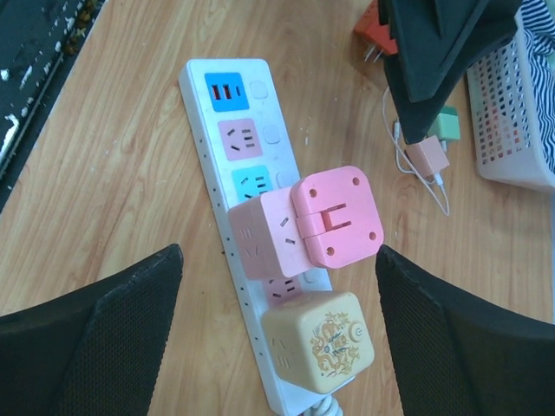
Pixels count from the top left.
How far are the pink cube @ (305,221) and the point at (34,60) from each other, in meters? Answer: 0.231
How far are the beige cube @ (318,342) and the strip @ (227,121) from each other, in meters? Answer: 0.186
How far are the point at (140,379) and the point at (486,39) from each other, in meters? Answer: 0.313
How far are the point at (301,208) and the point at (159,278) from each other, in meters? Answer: 0.135
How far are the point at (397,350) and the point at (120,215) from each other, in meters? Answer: 0.235
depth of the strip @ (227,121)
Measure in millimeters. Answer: 310
